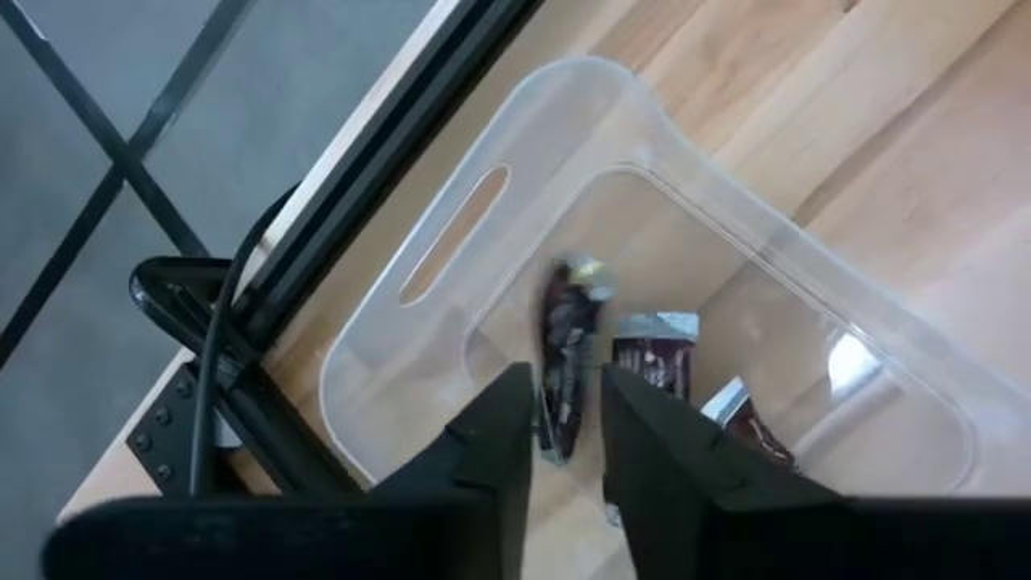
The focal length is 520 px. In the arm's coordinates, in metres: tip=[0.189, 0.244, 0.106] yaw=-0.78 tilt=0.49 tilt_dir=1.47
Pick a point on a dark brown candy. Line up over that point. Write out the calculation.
Dark brown candy: at (563, 348)
Going straight down, the gripper lands at: (626, 351)
Error right in the picture: about -0.022 m
Error up in the picture: about 0.001 m
Picture right, in the arm's axes = (cos(yaw), sin(yaw)) = (cos(-0.78), sin(-0.78)) = (0.711, -0.703)
Picture up, in the arm's axes = (-sin(yaw), cos(yaw)) = (0.703, 0.711)
Move = error right * picture right + error up * picture up = -0.022 * (0.711, -0.703) + 0.001 * (0.703, 0.711) = (-0.015, 0.016) m
Target = tip + move = (0.189, 0.244) + (-0.015, 0.016) = (0.174, 0.260) m
Distance to move = sqrt((-0.015)^2 + 0.016^2) = 0.022 m
Already lined up (within 0.02 m)? 0.022 >= 0.02, so no
